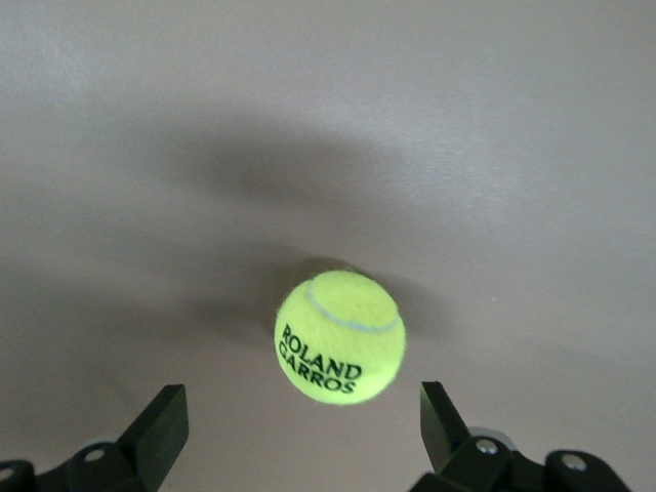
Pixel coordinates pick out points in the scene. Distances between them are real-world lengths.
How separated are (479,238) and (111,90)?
22.2 centimetres

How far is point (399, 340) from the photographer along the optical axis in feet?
0.635

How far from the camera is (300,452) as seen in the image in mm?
263

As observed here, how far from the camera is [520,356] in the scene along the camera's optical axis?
242mm

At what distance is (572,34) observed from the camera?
20.3cm

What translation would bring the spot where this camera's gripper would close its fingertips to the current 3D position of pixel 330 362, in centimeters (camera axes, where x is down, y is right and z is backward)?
(-0.7, 1.1, -1.7)

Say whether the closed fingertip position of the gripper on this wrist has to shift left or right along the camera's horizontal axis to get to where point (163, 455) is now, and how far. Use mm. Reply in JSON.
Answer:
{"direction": "left", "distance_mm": 43}

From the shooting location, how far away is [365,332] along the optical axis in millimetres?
183

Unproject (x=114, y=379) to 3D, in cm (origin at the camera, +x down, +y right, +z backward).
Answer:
(8.6, -14.1, -25.6)

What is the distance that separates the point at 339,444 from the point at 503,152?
0.208 m

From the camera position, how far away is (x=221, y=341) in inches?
9.75

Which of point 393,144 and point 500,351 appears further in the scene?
point 500,351

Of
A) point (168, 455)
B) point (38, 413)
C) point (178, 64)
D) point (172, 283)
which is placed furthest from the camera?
point (38, 413)

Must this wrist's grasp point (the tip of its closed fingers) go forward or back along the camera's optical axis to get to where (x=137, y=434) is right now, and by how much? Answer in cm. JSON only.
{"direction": "back", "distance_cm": 4.9}

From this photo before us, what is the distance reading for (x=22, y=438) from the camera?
0.879 ft

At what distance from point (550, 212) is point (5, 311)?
1.103 ft

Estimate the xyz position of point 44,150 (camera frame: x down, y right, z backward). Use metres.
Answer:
(-0.056, -0.164, -0.226)

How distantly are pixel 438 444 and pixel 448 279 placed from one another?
123 mm

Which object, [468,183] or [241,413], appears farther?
[241,413]

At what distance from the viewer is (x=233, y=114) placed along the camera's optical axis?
0.218 meters

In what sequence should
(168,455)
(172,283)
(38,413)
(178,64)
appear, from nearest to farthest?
(168,455)
(178,64)
(172,283)
(38,413)

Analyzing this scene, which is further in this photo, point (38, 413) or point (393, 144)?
point (38, 413)

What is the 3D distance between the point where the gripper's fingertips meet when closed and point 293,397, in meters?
0.098

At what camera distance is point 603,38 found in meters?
0.203

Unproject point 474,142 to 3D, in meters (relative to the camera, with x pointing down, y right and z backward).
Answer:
(-0.057, 0.079, -0.216)

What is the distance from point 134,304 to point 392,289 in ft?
0.520

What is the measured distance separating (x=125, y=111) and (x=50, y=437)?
0.223m
